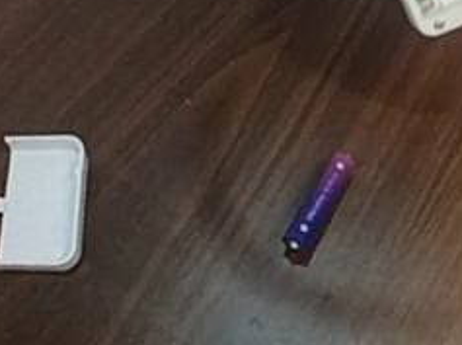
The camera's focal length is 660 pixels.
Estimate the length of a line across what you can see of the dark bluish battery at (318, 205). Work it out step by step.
Real size ≈ 4.8 cm
Opposite edges: (290, 260), (346, 155)
Size in pixels = √((346 - 290)² + (260 - 155)²) = 119 px
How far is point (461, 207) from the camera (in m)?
0.254
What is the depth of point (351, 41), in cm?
29.6
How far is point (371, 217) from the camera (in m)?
0.251
